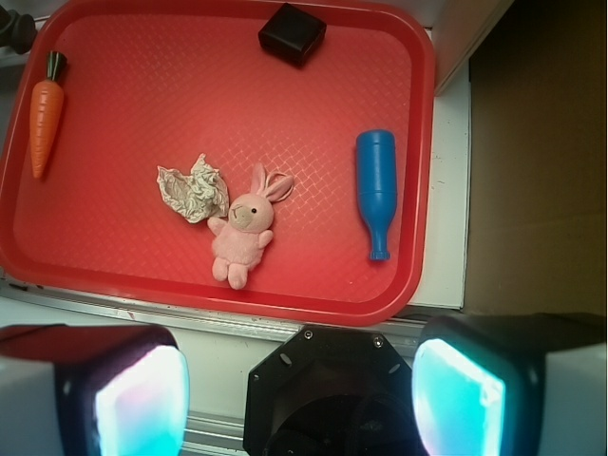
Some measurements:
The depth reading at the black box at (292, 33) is 279 millimetres.
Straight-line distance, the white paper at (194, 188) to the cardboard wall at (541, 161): 255 millimetres.
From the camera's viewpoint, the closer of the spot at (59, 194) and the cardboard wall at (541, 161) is the cardboard wall at (541, 161).
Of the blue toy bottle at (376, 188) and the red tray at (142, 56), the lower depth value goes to the blue toy bottle.
